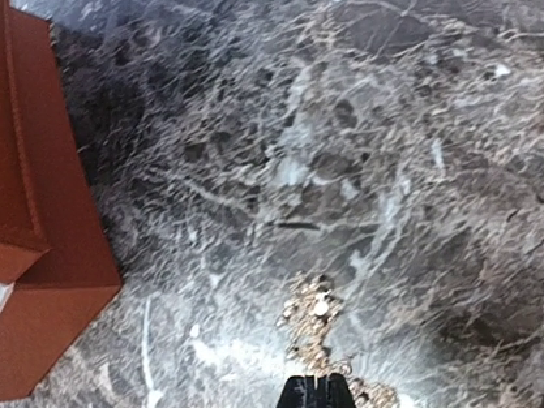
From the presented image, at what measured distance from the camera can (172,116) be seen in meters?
0.19

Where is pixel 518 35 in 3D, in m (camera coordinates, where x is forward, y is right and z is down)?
(0.110, 0.071, -0.048)

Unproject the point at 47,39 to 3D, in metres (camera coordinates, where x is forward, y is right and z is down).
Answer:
(0.282, -0.165, -0.115)

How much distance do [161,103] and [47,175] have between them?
2.75 inches

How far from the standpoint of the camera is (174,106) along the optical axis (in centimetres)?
19.4

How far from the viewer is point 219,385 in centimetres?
16.7

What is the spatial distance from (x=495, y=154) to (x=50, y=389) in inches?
11.22

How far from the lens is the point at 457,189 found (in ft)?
0.39

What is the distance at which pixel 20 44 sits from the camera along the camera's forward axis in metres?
0.24

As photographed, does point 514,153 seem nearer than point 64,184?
Yes

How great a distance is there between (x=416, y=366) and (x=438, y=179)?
0.06 metres

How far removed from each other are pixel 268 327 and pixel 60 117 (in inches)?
7.07

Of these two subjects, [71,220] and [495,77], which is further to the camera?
[71,220]

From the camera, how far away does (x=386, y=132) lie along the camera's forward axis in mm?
134

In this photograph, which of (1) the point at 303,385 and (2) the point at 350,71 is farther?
(2) the point at 350,71

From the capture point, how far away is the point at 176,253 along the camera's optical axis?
0.607 ft

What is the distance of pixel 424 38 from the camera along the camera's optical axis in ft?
0.42

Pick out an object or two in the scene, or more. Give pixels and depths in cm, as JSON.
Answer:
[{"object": "dark marble counter", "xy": [496, 114], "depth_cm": 11.3}]
